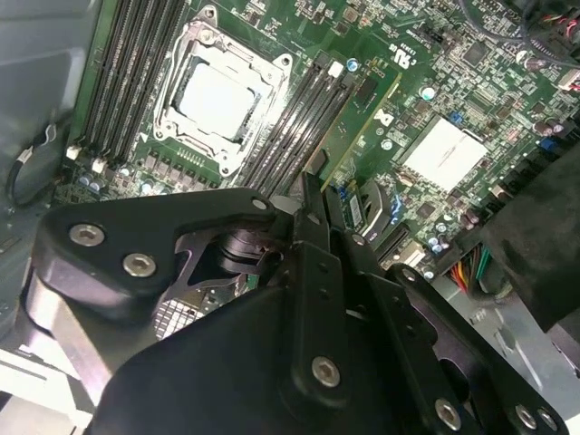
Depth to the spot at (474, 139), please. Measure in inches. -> 10.0 inches
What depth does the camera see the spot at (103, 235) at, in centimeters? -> 7.3 centimeters
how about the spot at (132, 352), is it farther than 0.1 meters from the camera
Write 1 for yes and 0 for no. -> 0
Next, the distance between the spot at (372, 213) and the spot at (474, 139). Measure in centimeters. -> 10.1 centimeters
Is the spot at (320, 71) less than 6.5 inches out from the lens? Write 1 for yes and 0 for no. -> 0
